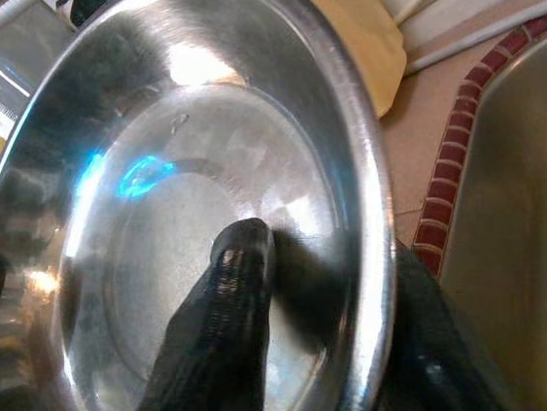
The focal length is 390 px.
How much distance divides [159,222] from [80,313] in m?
0.05

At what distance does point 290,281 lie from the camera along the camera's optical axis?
0.10 m

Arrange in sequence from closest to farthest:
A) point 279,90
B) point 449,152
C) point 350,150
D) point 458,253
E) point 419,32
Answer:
point 350,150
point 279,90
point 458,253
point 449,152
point 419,32

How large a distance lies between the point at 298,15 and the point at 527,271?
289mm

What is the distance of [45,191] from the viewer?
171 millimetres

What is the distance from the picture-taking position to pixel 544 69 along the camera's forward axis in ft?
0.99

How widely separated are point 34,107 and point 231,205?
0.10 meters

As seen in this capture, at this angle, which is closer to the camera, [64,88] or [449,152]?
[64,88]

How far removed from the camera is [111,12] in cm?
13.2

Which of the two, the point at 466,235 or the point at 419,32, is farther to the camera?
the point at 419,32

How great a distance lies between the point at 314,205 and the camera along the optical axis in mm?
103

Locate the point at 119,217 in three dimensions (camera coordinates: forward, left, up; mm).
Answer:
(167, 67, -5)

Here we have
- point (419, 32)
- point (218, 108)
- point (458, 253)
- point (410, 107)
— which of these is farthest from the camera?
point (419, 32)

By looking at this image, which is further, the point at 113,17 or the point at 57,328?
the point at 57,328

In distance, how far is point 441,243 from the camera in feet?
0.77

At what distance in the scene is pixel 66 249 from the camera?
171mm

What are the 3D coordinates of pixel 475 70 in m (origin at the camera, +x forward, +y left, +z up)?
(0.320, -0.165, 0.111)

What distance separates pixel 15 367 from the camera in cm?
14.7

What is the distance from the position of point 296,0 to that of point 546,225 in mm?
324

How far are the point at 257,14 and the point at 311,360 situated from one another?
86 millimetres

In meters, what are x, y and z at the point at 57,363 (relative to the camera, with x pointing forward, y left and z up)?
(0.151, 0.086, -0.063)

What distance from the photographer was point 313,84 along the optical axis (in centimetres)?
8.9

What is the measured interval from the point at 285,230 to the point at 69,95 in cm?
11.1
